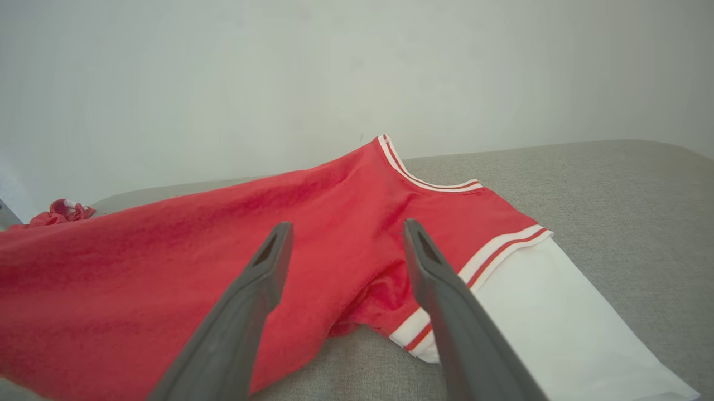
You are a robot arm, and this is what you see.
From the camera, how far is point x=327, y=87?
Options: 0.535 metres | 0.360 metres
0.535 metres
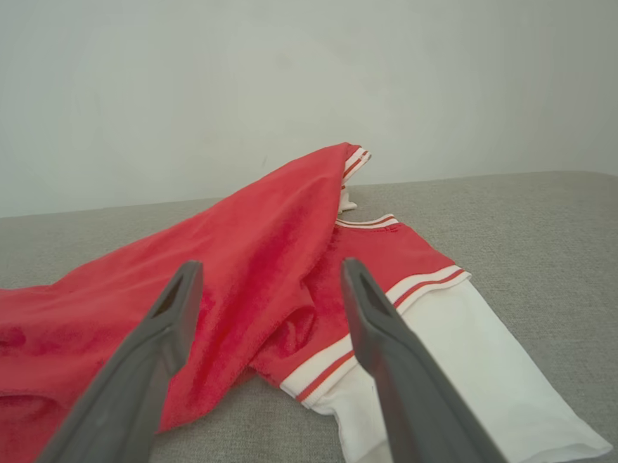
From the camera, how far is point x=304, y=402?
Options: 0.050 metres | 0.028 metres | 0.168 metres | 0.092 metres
0.168 metres
